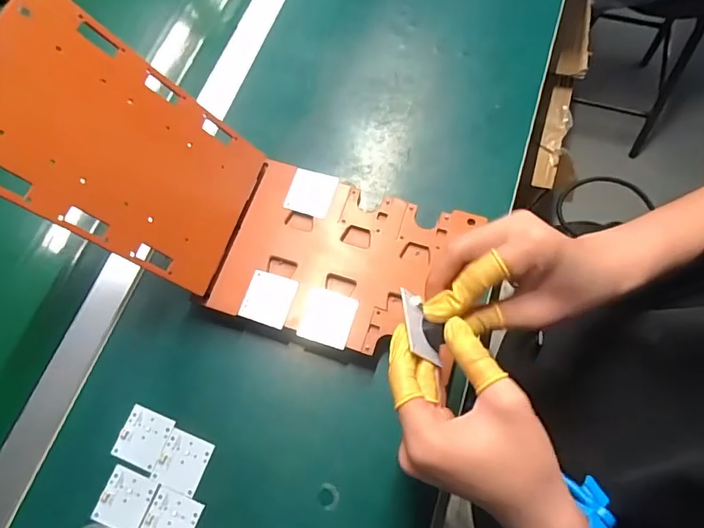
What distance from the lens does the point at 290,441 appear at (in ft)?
1.371

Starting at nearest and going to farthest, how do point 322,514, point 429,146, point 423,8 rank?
1. point 322,514
2. point 429,146
3. point 423,8

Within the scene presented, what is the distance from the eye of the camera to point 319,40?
1.900 feet

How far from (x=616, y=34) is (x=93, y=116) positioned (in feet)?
4.895

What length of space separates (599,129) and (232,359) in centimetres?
130.2

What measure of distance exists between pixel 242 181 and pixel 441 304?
0.818 ft

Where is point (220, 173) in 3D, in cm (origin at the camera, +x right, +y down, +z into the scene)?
(-12.7, -8.7, 43.0)

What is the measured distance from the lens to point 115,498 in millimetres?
393

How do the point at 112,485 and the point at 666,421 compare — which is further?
the point at 112,485

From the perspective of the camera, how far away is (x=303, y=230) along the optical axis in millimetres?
454

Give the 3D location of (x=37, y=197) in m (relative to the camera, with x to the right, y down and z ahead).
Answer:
(-0.232, -0.049, 0.320)

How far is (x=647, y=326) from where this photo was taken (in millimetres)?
328

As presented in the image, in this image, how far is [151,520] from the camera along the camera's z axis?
38.6 cm

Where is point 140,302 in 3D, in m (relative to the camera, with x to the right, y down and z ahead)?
(-0.226, 0.040, 0.470)

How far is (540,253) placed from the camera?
0.276m

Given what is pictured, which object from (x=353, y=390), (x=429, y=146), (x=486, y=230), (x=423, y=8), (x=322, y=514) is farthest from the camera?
(x=423, y=8)

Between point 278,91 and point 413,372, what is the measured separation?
1.338 ft

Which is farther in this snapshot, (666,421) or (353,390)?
(353,390)

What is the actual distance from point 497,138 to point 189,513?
0.497m

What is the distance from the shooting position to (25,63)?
0.318 m

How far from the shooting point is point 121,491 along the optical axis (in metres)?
0.395

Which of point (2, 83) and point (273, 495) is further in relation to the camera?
point (273, 495)

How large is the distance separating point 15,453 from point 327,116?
1.555 ft
